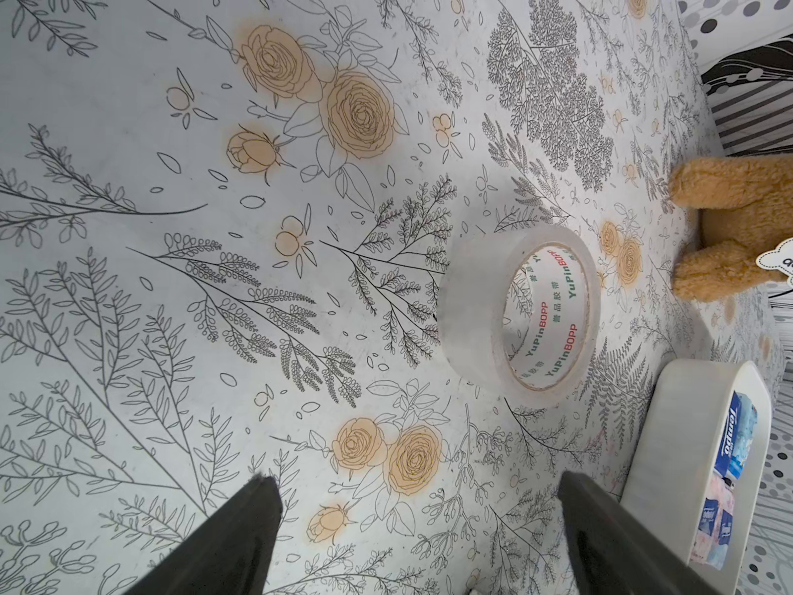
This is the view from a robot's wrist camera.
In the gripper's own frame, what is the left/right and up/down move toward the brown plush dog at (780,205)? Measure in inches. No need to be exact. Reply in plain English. To face the brown plush dog at (780,205) head-on, the hand should translate 13 inches right and 1 inch up.
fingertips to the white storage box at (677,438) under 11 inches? no
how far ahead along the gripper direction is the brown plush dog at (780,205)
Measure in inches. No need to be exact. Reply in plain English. Counting only the direction the gripper points, the brown plush dog at (780,205) is ahead of the jaw tips by 10 inches.
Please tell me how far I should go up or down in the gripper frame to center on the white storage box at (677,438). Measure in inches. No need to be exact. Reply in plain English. For the arm to point straight at the white storage box at (677,438), its up/down shift in the gripper frame is 7 inches down.
